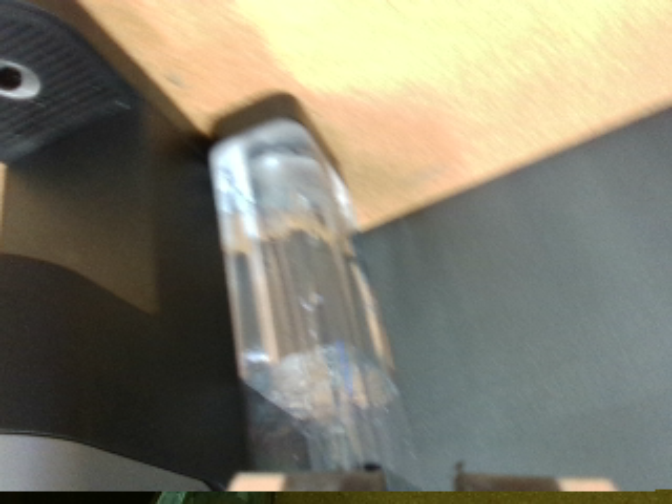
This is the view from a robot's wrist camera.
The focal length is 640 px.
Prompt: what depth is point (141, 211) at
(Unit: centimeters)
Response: 37.7cm

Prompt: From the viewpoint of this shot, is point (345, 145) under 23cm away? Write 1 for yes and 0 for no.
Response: 0

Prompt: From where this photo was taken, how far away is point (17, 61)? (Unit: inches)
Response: 15.1in

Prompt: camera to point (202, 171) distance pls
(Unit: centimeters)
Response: 46.7cm

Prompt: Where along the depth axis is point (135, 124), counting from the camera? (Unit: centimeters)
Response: 41.4cm

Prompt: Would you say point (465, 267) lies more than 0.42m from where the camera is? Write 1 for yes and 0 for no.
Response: 1

